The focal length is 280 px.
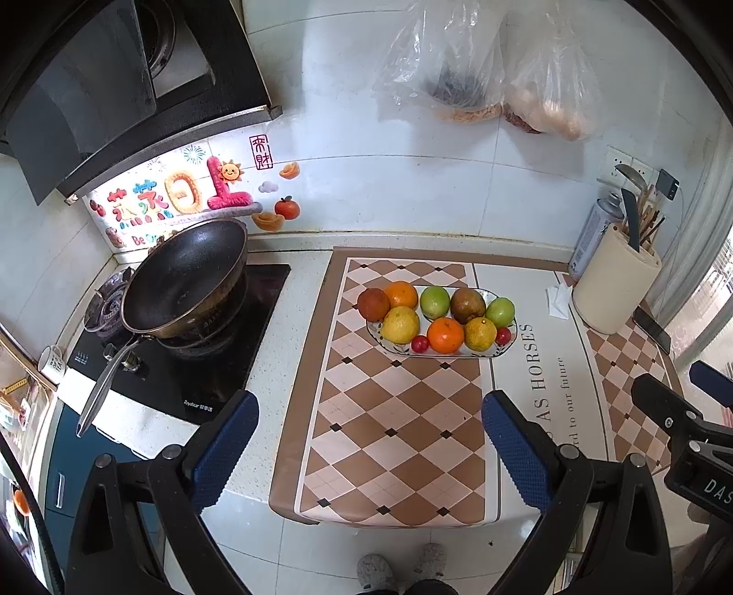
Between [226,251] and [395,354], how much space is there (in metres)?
0.403

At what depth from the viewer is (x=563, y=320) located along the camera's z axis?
496 millimetres

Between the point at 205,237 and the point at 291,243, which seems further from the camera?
the point at 291,243

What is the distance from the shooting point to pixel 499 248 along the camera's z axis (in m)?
0.615

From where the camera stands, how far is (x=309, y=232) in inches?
25.64

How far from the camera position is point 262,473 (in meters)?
0.351

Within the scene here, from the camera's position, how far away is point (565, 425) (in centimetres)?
35.9

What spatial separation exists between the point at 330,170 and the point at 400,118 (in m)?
0.179

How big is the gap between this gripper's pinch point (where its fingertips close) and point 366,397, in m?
0.316

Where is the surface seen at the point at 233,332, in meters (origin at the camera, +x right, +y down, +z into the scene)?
(-0.271, 0.043, 0.516)

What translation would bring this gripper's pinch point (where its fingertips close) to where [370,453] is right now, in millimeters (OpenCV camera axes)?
(3, 173, 241)

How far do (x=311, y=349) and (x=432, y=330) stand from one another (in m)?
0.213

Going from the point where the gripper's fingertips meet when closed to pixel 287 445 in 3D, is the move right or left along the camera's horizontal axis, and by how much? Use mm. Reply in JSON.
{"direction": "left", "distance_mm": 125}

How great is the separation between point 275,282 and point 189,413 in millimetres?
341

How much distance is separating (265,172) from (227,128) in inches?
6.36

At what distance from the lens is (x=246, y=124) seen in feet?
1.200

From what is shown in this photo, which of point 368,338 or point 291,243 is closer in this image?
point 368,338

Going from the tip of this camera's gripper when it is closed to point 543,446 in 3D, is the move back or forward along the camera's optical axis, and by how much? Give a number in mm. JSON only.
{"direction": "back", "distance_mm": 61}

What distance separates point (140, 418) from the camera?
397 mm

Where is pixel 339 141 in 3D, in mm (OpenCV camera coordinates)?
(-57, -327, 468)

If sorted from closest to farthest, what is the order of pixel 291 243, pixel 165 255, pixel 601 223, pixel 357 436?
pixel 357 436, pixel 601 223, pixel 165 255, pixel 291 243

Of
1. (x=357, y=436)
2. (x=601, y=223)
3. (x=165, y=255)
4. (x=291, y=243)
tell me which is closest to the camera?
(x=357, y=436)

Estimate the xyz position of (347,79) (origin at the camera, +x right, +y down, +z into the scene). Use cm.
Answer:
(-3.7, -40.5, 36.8)

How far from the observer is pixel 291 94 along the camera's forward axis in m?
0.390

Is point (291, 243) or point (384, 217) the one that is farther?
point (291, 243)

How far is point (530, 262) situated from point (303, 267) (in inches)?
21.94

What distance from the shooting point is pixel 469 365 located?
45.3 centimetres
